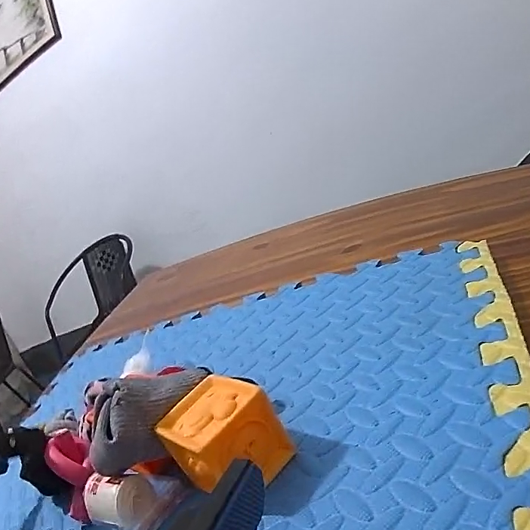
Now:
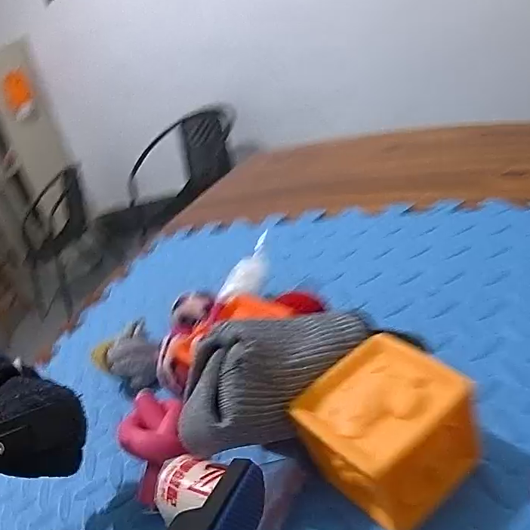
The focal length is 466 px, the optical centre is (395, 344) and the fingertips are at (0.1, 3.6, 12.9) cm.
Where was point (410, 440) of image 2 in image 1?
[222, 429]
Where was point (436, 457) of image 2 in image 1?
[250, 444]
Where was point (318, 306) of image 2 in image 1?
[181, 369]
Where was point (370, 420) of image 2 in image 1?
[202, 424]
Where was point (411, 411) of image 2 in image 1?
[226, 413]
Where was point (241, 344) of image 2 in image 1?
[119, 390]
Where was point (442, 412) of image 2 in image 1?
[242, 409]
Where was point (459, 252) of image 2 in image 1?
[295, 318]
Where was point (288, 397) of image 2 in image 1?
[153, 421]
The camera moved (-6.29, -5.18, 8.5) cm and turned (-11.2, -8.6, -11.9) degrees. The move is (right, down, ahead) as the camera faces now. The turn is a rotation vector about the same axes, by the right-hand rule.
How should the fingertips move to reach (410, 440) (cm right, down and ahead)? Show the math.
Match in image 1: (222, 429)
Lens distortion: significant, but it mostly cancels in the depth
With the camera's turn undone = (222, 429) rotated by (11.2, 8.6, 11.9) degrees = (295, 307)
Shift in y = 307 - 440 = -133 px
Pixels from centre = 307 - 344 = -37 px
Depth = (focal length * move down - pixels from centre * move ahead) / shift = (466 * (-5.18) - (-37) * 8.5) / (-133) = (-2413.88 - (-314.5)) / (-133) = -2099.38 / (-133) = 15.8 cm
Right of the camera = (x - centre x) * depth / focal length = (410 - 395) * 15.8 / 466 = 0.5 cm
Down from the camera = (y - centre y) * depth / focal length = (440 - 344) * 15.8 / 466 = 3.3 cm
From the fingertips = (right, down, depth) - fingertips = (0.5, 3.3, 15.8) - (0.1, 3.6, 12.9) = (0.4, -0.3, 2.9) cm
Between the fingers? no
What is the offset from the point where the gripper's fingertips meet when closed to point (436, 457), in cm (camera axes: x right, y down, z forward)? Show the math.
Match in image 1: (250, 444)
Lens distortion: small
With the camera's turn undone = (250, 444) rotated by (11.2, 8.6, 11.9) degrees = (318, 327)
Shift in y = 327 - 457 = -130 px
Pixels from centre = 327 - 344 = -17 px
Depth = (focal length * move down - pixels from centre * move ahead) / shift = (466 * (-5.18) - (-17) * 8.5) / (-130) = (-2413.88 - (-144.5)) / (-130) = -2269.38 / (-130) = 17.5 cm
Right of the camera ~ 1.6 cm
Down from the camera ~ 4.4 cm
From the fingertips = (right, down, depth) - fingertips = (1.6, 4.4, 17.5) - (0.1, 3.6, 12.9) = (1.5, 0.8, 4.6) cm
Between the fingers? no
